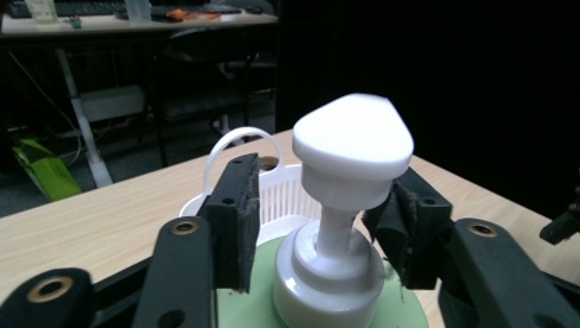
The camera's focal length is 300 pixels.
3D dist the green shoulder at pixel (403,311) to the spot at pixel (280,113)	1.627 m.
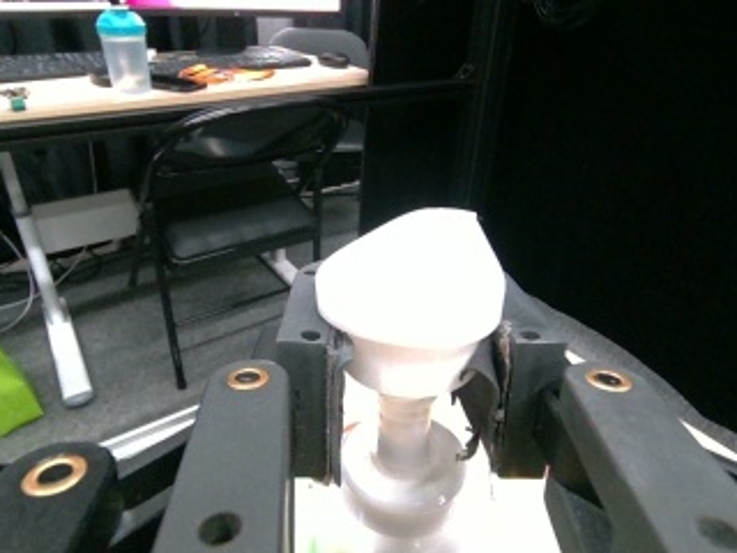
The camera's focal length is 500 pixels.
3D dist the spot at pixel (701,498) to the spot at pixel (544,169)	1.363 m.
